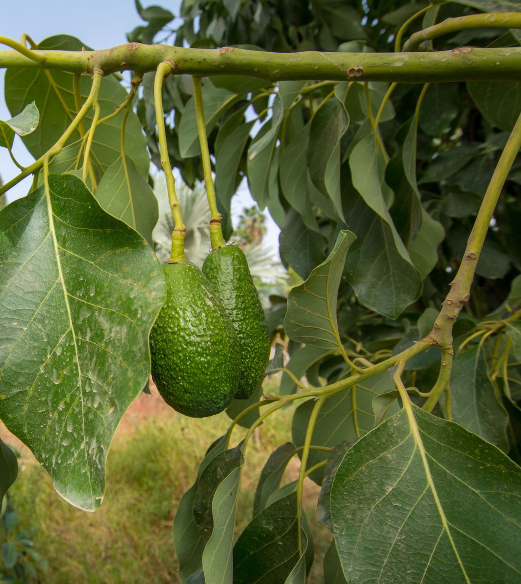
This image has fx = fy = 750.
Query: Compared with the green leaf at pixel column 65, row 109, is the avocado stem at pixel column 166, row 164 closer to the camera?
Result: Yes.
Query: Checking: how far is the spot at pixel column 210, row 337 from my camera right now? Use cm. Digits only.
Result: 42.0
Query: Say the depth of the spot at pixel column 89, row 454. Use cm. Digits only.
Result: 36.1
